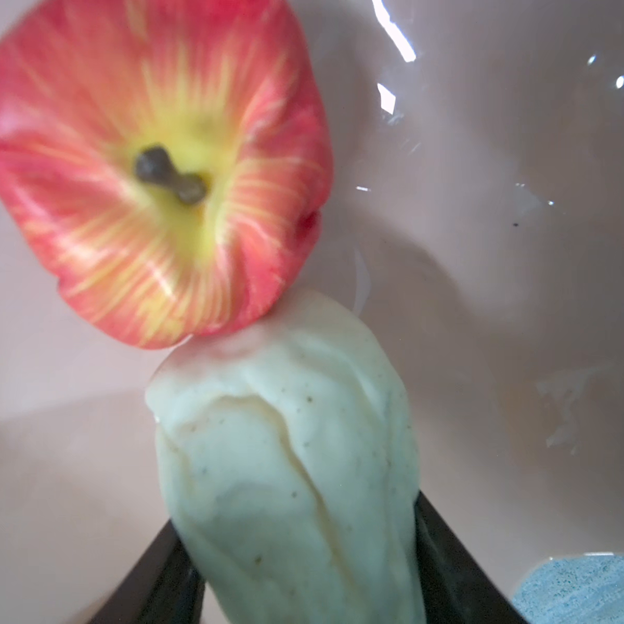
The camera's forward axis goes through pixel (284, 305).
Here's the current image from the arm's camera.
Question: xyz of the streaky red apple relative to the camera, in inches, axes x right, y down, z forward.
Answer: (-0.9, -0.7, 2.1)

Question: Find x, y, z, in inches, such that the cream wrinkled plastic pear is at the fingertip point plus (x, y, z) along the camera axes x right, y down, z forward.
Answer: (-0.1, -1.2, -1.2)

